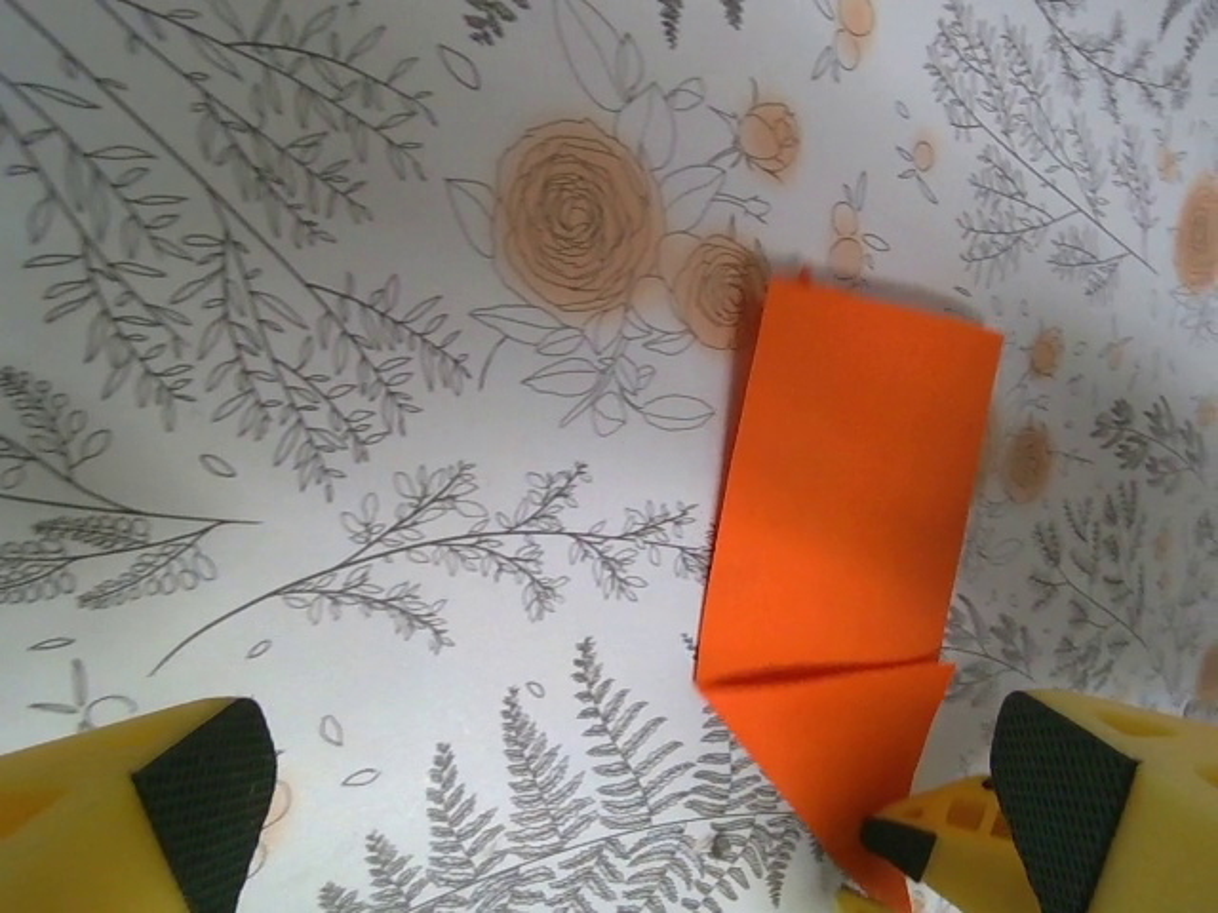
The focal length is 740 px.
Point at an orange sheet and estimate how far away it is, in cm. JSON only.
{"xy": [857, 451], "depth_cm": 20.4}
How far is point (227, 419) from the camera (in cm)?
12.5
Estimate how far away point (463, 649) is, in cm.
15.3
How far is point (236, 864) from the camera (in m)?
0.087
